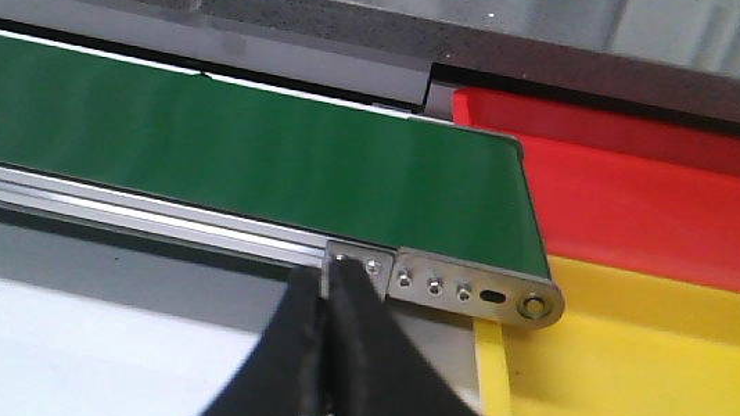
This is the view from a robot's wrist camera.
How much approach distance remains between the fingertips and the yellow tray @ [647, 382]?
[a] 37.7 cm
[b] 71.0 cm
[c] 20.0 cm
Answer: c
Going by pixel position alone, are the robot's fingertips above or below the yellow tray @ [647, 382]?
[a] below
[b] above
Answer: b
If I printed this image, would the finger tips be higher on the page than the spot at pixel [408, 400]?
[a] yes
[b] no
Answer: a
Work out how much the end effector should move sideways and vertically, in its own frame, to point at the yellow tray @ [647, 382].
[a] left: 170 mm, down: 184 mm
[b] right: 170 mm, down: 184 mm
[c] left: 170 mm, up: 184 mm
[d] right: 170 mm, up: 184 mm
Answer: b
